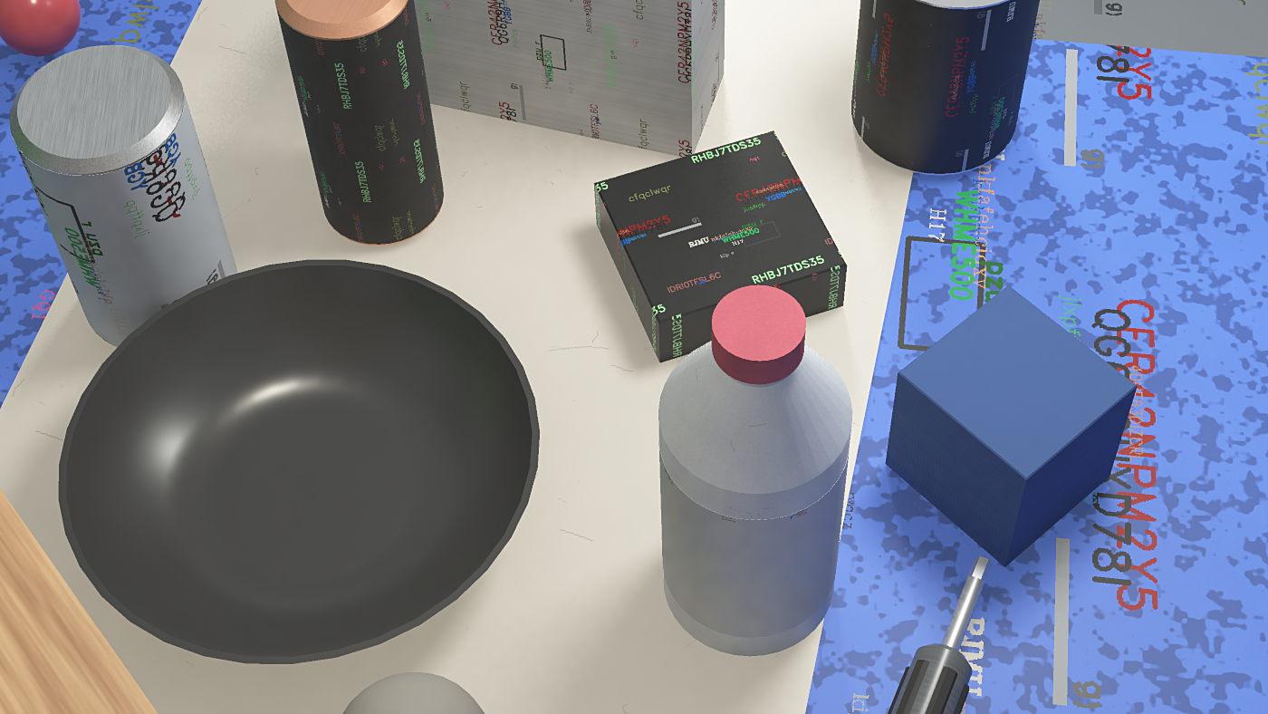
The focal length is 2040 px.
Give me the range from the camera to the can seen at (120,183). [inches] Reply in plain English.
Estimated at 30.0 inches.

How far is the bottle seen at (753,478) from where the picture was taken? [inches] Reply in plain English.
It's roughly 26.3 inches from the lens.

What is the direct line distance between the surface at (1197,626) and the bottle seen at (753,478)? [inches] Reply in plain English.
That's roughly 8.2 inches.

Measure how far the surface at (149,65) and the block seen at (1007,424) are from each other. [inches] Reply in plain English.
Close to 13.8 inches.

Find the depth of the block seen at (1007,424). [inches] Reply in plain English.
The camera is 29.4 inches from the block seen at (1007,424).

Now find how far the can seen at (120,183) is from the surface at (341,61). [inches] Reply in plain English.
About 3.8 inches apart.

Looking from the camera, how much further away is the surface at (290,97) than the surface at (149,65)? [inches] Reply in plain English.
By about 6.1 inches.

Along the viewing direction, how far away is the surface at (341,61)? [inches] Reply in plain English.
30.9 inches or so.

